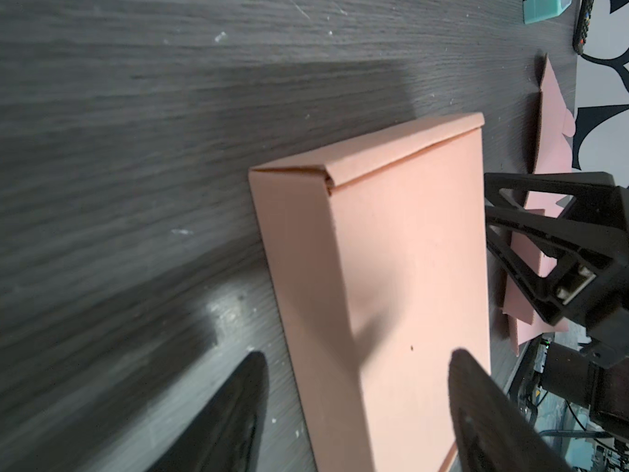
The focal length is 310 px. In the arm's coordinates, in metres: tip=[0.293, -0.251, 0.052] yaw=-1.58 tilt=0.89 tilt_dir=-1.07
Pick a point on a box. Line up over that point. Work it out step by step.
Box: at (380, 264)
Spot straight below the gripper: (339, 363)
Offset right in the picture ≈ 0.012 m
Offset up in the picture ≈ 0.028 m
Picture right, in the arm's axes = (cos(yaw), sin(yaw)) = (cos(-1.58), sin(-1.58)) = (-0.009, -1.000)
Picture up, in the arm's axes = (-sin(yaw), cos(yaw)) = (1.000, -0.009)
Move = offset right · picture right + offset up · picture up = 0.012 · (-0.009, -1.000) + 0.028 · (1.000, -0.009) = (0.028, -0.012) m
Goal = tip + move = (0.293, -0.251) + (0.028, -0.012) = (0.321, -0.263) m
Length of the move = √(0.028² + (-0.012)²) = 0.030 m
Lined up to begin with (within 0.02 m)? 0.030 ≥ 0.02, so no
